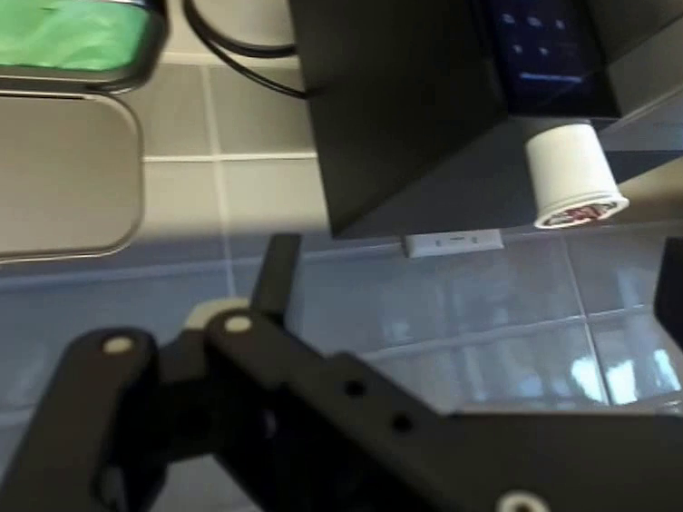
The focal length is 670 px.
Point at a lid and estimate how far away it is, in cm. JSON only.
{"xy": [19, 197], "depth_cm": 51.7}
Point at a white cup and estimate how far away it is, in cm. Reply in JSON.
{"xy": [580, 197], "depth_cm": 33.6}
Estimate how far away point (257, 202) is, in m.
0.622
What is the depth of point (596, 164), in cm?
34.6
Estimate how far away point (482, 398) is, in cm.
66.3
